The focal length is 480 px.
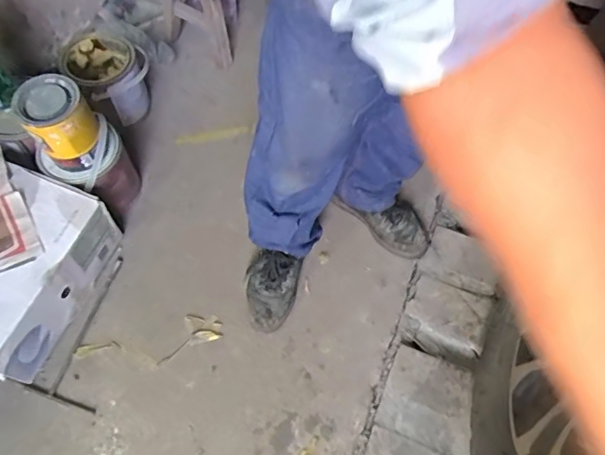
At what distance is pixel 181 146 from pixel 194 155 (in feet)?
0.12

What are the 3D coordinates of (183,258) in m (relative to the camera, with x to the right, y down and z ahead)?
(-0.263, 0.068, 1.062)

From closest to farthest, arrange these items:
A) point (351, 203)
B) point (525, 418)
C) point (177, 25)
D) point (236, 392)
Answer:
1. point (525, 418)
2. point (236, 392)
3. point (351, 203)
4. point (177, 25)

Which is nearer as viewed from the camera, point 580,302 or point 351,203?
point 580,302

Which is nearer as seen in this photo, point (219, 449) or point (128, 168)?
point (219, 449)

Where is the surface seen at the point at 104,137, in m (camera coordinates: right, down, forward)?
(-0.378, -0.172, 0.920)

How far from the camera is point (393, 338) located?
97.4 centimetres

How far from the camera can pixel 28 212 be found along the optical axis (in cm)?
86.8

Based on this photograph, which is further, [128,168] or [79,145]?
[128,168]

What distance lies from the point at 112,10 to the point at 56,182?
0.66 m

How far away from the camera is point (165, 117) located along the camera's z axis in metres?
1.26

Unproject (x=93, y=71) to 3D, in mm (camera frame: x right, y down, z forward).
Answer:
(-528, -393, 1220)

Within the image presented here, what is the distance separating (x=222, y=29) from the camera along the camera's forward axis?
4.054ft

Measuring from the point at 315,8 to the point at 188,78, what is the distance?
0.94 meters

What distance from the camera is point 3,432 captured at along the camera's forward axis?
2.849 ft

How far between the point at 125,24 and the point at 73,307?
0.82 metres

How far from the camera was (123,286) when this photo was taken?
3.290 ft

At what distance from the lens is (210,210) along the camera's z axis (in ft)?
3.70

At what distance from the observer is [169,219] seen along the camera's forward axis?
3.561ft

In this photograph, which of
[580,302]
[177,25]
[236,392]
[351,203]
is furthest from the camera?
[177,25]

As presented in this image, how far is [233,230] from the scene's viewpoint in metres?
1.12

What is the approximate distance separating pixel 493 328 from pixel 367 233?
327 millimetres

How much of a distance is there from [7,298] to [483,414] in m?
0.81
